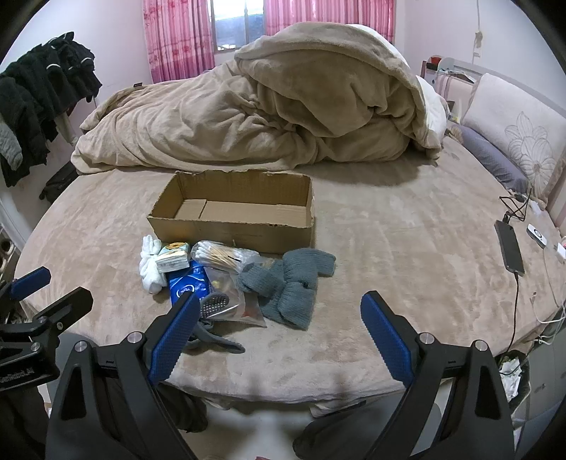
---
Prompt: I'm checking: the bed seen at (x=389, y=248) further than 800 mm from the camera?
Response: no

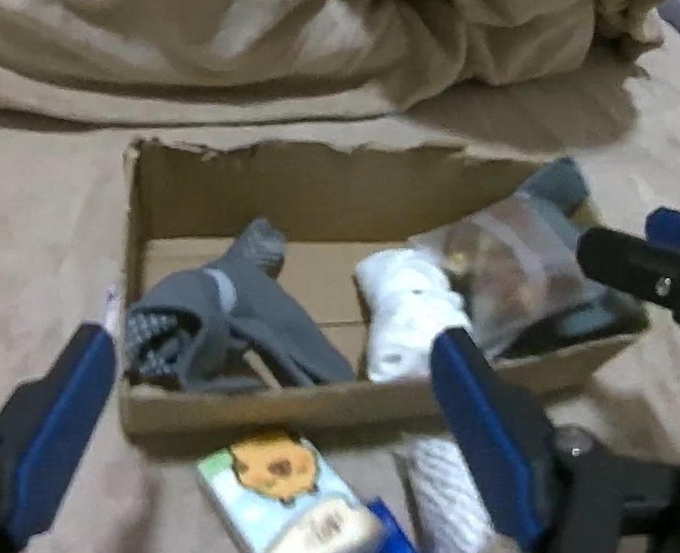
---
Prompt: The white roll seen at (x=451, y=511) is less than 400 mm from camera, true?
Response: yes

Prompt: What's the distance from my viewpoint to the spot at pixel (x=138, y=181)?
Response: roughly 221 mm

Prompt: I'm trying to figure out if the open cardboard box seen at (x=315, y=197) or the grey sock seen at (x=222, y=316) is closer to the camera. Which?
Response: the grey sock

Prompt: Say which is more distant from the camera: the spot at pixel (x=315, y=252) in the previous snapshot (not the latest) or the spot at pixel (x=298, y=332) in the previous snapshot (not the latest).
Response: the spot at pixel (x=315, y=252) in the previous snapshot (not the latest)

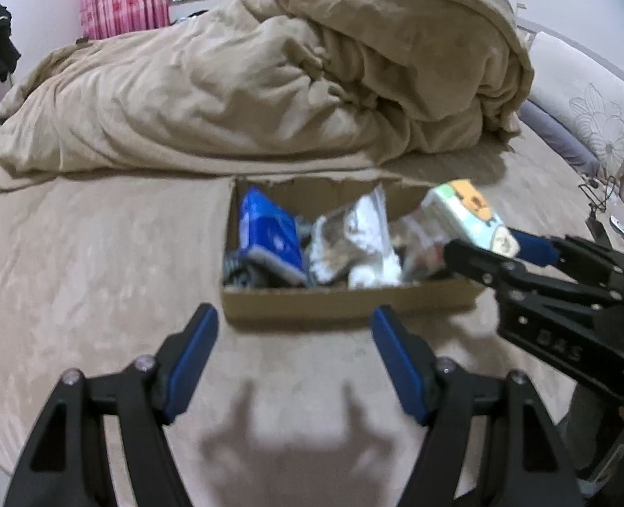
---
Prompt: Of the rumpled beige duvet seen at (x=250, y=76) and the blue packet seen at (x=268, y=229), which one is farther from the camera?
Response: the rumpled beige duvet

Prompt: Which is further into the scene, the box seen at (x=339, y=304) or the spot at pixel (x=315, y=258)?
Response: the spot at pixel (x=315, y=258)

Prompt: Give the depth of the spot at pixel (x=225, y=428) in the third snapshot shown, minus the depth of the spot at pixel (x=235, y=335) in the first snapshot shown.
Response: -75 mm

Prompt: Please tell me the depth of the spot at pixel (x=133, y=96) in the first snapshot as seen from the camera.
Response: roughly 636 mm

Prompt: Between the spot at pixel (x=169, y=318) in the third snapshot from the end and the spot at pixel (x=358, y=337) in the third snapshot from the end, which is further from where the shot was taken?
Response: the spot at pixel (x=358, y=337) in the third snapshot from the end

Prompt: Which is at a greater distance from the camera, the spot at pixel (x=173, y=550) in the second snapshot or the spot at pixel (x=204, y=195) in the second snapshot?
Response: the spot at pixel (x=204, y=195) in the second snapshot

